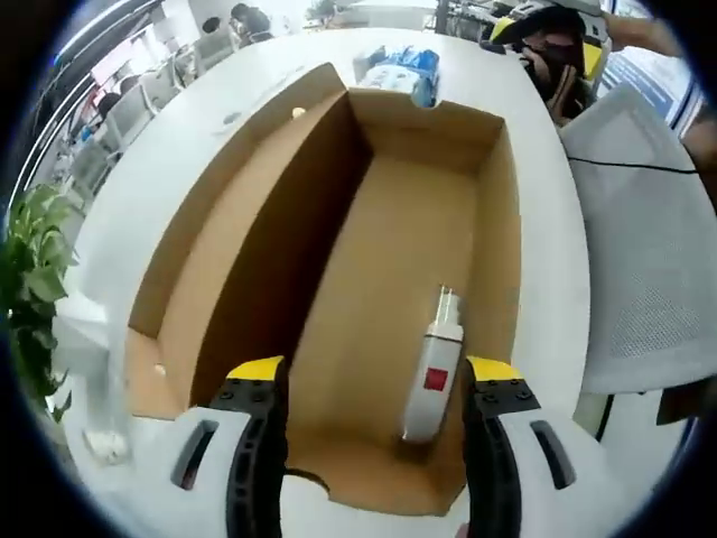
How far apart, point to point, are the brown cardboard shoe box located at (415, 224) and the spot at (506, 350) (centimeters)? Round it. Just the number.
14
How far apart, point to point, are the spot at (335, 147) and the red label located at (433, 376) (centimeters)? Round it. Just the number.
20
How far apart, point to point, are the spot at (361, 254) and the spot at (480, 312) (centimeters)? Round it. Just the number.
11
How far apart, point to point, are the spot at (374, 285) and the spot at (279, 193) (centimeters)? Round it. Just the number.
11
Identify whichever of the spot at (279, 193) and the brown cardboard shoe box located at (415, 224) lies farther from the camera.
brown cardboard shoe box located at (415, 224)
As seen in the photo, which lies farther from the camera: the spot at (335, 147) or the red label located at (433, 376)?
spot at (335, 147)
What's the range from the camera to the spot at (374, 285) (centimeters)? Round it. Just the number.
20
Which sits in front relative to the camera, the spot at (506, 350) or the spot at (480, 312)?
spot at (506, 350)
